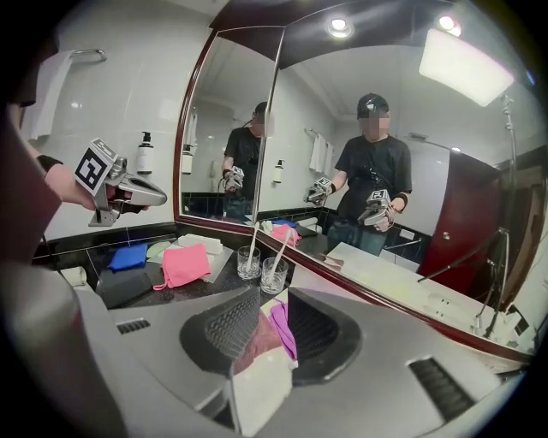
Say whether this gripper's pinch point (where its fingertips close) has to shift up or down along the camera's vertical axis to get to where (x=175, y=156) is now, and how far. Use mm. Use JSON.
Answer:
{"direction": "up", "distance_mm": 340}

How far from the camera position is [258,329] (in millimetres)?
237

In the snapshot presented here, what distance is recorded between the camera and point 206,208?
1.68m

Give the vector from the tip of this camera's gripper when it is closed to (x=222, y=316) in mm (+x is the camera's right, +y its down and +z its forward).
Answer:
(-25, 4, -42)

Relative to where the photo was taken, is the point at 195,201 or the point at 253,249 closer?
the point at 253,249

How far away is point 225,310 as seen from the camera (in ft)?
0.22

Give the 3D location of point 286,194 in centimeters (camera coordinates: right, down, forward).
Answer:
(9.5, -23.7, 109.1)

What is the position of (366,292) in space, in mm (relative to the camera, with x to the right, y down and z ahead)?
(219, 170, 252)

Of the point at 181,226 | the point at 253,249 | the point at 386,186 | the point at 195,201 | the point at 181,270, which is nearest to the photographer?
the point at 181,270

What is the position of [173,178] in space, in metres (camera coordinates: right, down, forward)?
(-0.452, -0.195, 0.470)

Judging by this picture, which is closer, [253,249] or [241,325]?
[241,325]

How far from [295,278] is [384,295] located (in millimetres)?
257

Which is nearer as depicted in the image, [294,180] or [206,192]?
[294,180]

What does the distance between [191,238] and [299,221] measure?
1.09 meters

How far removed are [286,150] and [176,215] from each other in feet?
2.80

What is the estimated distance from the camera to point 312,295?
88 millimetres

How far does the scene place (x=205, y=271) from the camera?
33.8 cm

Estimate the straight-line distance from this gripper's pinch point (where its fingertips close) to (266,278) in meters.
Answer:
0.30

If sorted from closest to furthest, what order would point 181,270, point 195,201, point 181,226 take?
point 181,270 < point 181,226 < point 195,201

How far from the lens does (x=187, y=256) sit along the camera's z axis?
37.3 centimetres

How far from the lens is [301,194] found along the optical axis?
1.27 m

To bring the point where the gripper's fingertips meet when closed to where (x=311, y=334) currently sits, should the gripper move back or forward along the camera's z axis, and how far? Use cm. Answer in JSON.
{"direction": "back", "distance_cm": 3.7}

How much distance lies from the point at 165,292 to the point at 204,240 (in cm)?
22.6

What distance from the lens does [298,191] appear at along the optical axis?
47.46 inches

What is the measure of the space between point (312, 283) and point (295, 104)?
1.24 m

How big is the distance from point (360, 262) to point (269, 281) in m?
0.55

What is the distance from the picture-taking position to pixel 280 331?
25.2 centimetres
